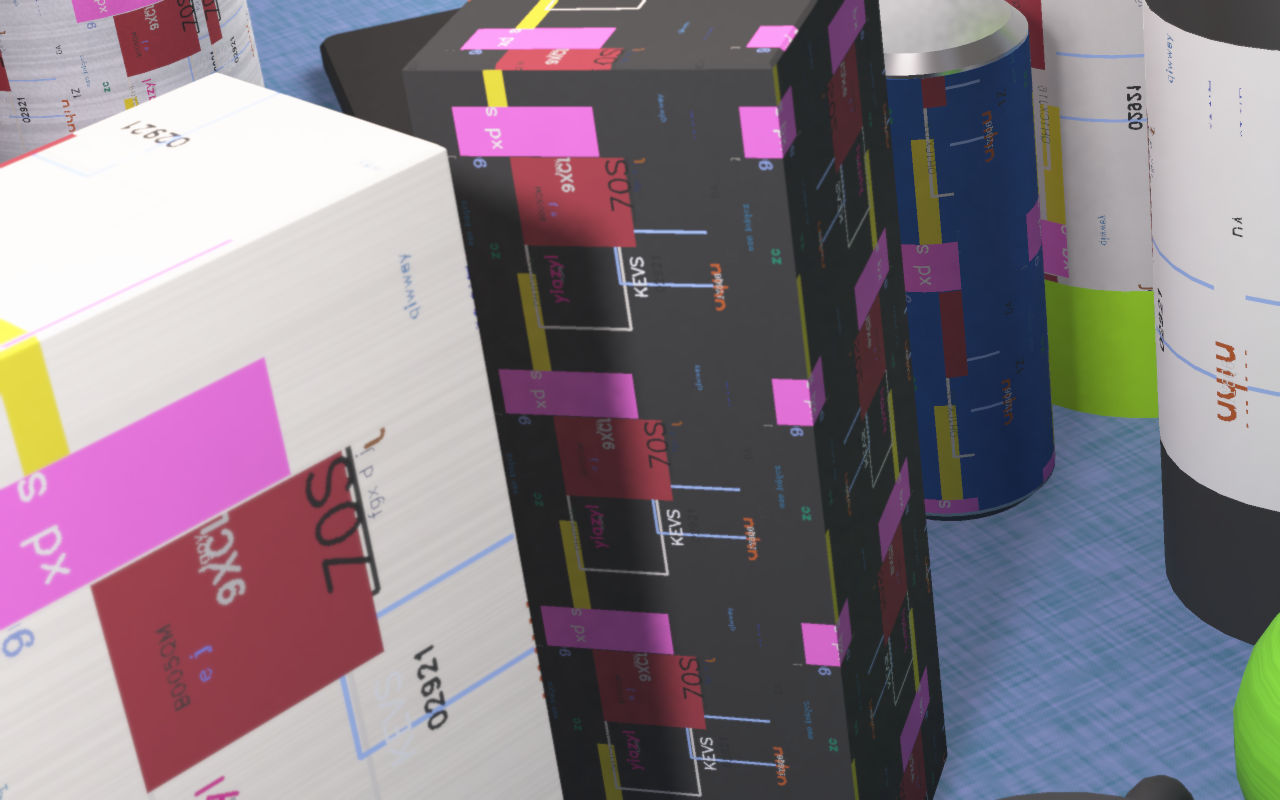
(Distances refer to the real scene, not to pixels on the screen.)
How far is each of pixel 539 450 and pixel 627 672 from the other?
0.053m

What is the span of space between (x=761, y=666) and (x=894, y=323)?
79mm

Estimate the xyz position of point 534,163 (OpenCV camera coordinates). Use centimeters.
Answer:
(-1.9, -4.3, 47.2)

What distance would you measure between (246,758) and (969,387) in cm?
31.1

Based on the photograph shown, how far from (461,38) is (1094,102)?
0.851 feet

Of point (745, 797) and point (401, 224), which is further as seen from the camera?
point (745, 797)

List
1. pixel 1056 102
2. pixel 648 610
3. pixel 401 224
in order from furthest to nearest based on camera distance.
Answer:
pixel 1056 102 → pixel 648 610 → pixel 401 224

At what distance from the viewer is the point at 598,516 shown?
0.508 metres

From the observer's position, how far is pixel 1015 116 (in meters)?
0.647

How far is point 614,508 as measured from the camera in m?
0.506

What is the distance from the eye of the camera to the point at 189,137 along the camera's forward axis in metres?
0.414

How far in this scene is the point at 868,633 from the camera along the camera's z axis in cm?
52.9

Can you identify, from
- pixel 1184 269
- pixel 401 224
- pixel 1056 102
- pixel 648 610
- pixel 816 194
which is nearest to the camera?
pixel 401 224

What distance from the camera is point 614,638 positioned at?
522 mm

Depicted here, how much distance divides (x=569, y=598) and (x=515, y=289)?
0.227 feet

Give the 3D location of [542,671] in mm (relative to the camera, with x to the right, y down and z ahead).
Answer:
(-20, 55, 532)

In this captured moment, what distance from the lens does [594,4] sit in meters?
0.486

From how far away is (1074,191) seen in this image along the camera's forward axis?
705mm

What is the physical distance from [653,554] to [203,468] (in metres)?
0.143

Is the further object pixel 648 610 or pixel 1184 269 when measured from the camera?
pixel 1184 269

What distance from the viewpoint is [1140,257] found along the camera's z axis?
707 millimetres

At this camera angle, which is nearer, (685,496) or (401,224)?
(401,224)

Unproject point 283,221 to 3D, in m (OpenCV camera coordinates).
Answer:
(-0.052, -0.026, 0.381)
